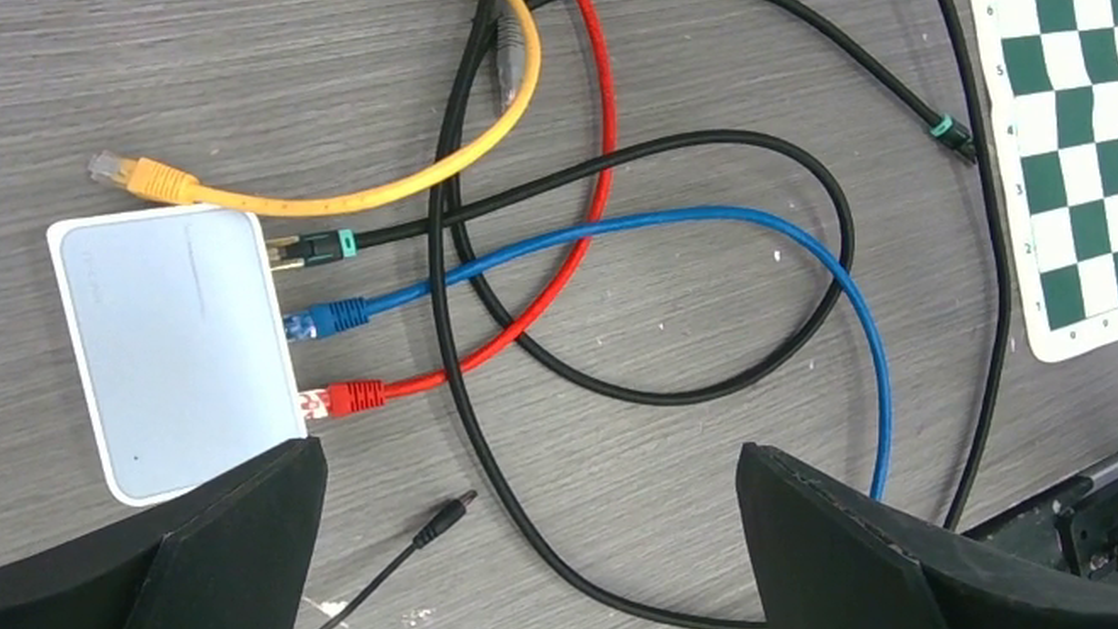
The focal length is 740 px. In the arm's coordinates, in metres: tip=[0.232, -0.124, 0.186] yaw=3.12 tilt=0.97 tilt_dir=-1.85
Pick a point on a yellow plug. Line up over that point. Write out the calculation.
Yellow plug: at (143, 175)
Spot straight below the gripper: (385, 424)
Offset right in the image ≈ -0.091 m
Offset up in the image ≈ 0.090 m
Image right, in the arm's axes = (cos(yaw), sin(yaw)) = (cos(3.12), sin(3.12)) = (-1.000, 0.022)
Image up, in the arm's axes = (-sin(yaw), cos(yaw)) = (-0.022, -1.000)
Move = offset right × image right + offset up × image up = -0.091 × (-1.000, 0.022) + 0.090 × (-0.022, -1.000) = (0.089, -0.092) m
Goal = tip + move = (0.232, -0.124) + (0.089, -0.092) = (0.321, -0.216) m
Length of the move = √(0.089² + (-0.092)²) = 0.128 m
Lined up to begin with (within 0.02 m)? 0.128 ≥ 0.02, so no
